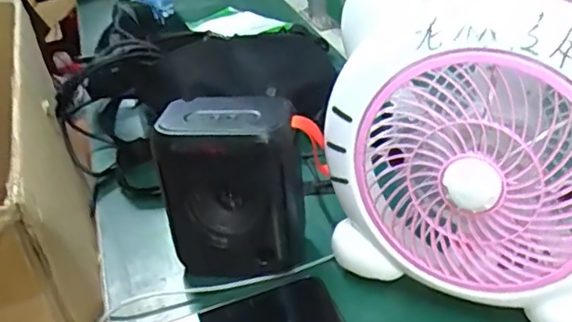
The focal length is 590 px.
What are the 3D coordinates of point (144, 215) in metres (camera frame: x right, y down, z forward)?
(-0.145, 0.056, 0.615)

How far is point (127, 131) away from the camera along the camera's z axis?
2.641ft

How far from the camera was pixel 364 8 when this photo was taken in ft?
1.423

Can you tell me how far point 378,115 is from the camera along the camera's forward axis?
0.434 meters

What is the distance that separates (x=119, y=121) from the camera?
78.5cm

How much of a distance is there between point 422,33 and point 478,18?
0.039 metres

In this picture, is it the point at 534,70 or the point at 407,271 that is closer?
the point at 534,70

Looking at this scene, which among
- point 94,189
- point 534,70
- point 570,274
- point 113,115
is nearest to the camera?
point 534,70

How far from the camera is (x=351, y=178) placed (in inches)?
18.72

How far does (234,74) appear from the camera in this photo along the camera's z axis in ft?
2.429

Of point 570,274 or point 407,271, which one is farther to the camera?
point 407,271

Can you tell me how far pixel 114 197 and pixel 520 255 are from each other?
1.368 feet

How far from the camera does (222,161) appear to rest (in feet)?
1.542

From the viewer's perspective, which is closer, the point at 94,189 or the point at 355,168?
the point at 355,168

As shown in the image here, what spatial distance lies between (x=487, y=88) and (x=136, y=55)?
1.320 feet

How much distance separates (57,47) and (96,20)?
2.509 ft

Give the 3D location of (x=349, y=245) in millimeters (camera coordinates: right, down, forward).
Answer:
(56, 74, 512)

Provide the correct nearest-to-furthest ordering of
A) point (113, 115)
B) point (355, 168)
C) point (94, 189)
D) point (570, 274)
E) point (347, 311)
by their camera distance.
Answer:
point (570, 274) → point (355, 168) → point (347, 311) → point (94, 189) → point (113, 115)

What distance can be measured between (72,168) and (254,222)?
0.783 feet

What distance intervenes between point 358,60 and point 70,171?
13.76 inches

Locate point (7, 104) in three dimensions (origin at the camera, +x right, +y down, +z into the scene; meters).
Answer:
(-0.320, -0.065, 0.694)

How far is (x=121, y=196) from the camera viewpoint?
0.636m

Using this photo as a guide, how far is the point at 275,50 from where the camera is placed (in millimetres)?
737
